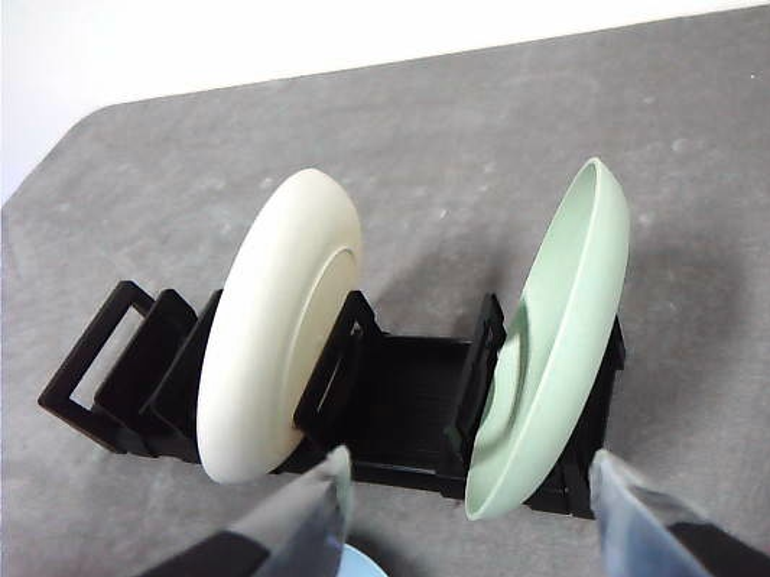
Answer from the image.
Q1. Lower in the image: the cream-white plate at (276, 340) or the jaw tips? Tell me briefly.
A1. In the image, the jaw tips appear lower than the cream-white plate at (276, 340).

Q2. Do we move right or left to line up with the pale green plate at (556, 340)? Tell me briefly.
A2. Confirmed: right.

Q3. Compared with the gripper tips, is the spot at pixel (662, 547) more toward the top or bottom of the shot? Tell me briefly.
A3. The spot at pixel (662, 547) is nearer the bottom of the shot than the gripper tips.

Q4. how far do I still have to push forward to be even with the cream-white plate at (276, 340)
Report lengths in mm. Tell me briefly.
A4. Something like 193 millimeters.

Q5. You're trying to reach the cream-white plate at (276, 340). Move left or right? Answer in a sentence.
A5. I'd say left.

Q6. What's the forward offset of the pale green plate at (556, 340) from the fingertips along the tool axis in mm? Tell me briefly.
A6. 122 millimeters.

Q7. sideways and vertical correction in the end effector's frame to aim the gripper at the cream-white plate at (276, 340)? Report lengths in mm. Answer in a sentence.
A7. Shift 99 millimeters to the left and 45 millimeters down.

